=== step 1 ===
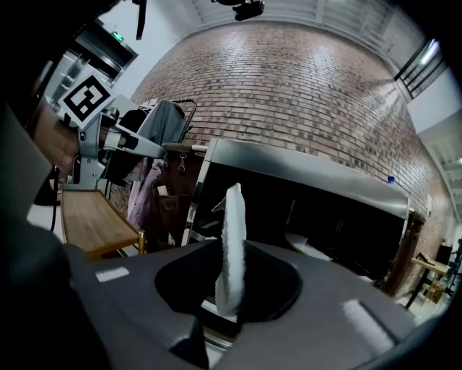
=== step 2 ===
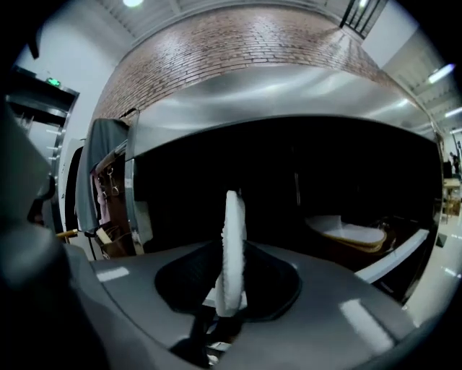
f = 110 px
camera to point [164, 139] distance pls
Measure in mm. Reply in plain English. Somewhere near 105 mm.
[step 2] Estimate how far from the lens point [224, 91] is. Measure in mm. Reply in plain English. About 88 mm.
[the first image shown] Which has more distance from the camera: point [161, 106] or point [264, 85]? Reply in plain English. Looks like point [264, 85].
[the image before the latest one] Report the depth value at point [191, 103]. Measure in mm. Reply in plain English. About 966 mm from the camera.
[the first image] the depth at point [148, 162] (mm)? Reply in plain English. 540 mm, roughly.
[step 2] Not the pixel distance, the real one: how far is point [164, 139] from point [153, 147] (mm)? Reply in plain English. Straight line: 19 mm.
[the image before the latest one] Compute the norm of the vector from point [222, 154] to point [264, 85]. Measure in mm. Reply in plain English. It's about 1034 mm.
